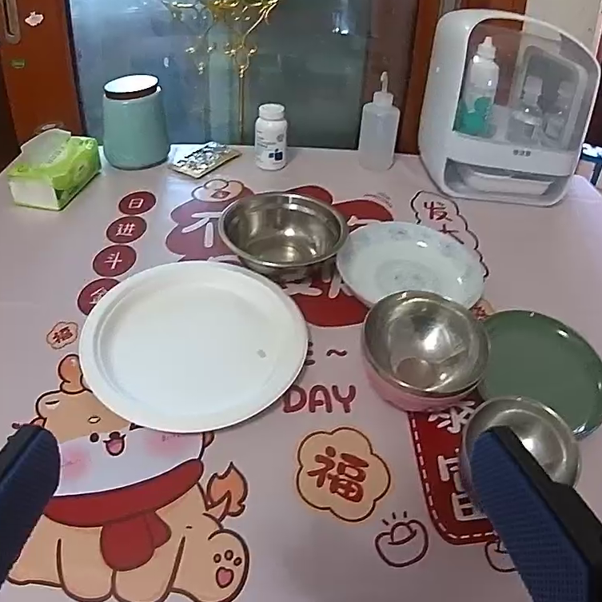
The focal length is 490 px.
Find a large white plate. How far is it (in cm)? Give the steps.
Position in the image: (193, 346)
Edges: (79, 347), (306, 347)
Size in pixels = 306 - 79 = 227 px
True size: about 22.9 cm
Distance = focal length * true size / size in pixels = 490 * 22.9 / 227 = 49.4 cm
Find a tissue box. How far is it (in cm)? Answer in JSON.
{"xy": [56, 161], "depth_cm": 69.0}
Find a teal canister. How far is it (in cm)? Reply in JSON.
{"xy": [136, 140], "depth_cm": 75.6}
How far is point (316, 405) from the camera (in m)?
0.451
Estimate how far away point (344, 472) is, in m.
0.397
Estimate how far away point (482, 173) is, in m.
0.699
